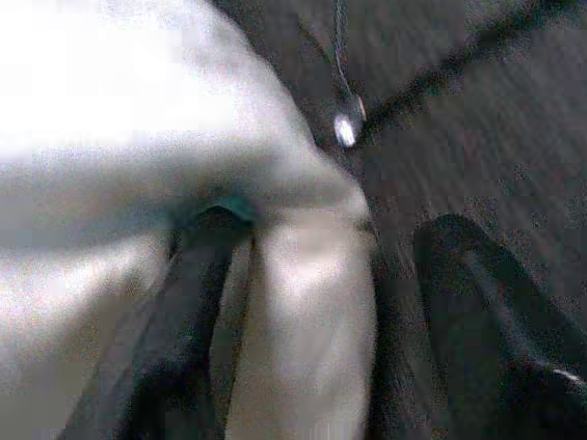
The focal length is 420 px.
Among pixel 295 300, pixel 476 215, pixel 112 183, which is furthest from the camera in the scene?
pixel 476 215

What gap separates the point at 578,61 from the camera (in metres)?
0.103

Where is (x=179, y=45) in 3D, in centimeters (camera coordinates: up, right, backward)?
(4.3, -2.8, -10.4)

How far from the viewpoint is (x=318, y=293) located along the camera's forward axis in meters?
0.099

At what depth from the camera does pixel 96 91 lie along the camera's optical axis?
0.082 metres

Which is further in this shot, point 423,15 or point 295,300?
point 423,15

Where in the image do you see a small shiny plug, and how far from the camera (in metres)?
(348, 128), 0.173 metres

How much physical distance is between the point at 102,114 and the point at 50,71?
1.7cm

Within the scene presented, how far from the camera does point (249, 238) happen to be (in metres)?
0.097

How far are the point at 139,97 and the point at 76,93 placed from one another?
0.037 ft

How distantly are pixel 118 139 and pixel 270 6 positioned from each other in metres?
0.201

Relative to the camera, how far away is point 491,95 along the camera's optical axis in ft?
0.397

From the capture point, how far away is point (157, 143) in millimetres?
79

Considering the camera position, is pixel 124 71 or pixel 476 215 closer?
pixel 124 71

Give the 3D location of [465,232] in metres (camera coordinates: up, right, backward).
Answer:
(-0.003, 0.037, -0.090)

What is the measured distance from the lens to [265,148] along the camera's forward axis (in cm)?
9.0

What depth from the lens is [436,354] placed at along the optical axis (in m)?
0.088

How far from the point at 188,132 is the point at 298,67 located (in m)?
0.140
